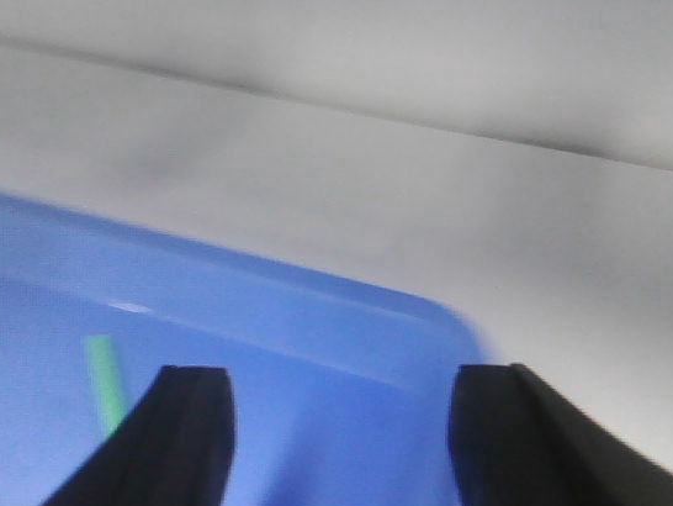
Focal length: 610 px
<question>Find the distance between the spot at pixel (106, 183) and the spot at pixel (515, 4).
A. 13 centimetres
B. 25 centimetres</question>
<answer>B.</answer>
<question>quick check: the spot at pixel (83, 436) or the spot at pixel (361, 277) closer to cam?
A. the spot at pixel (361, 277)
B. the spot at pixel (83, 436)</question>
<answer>B.</answer>
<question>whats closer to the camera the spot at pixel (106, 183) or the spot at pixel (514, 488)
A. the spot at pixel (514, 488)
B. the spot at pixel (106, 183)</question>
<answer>A.</answer>
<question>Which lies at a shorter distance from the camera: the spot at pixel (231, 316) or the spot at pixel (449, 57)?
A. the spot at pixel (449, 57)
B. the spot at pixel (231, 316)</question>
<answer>B.</answer>
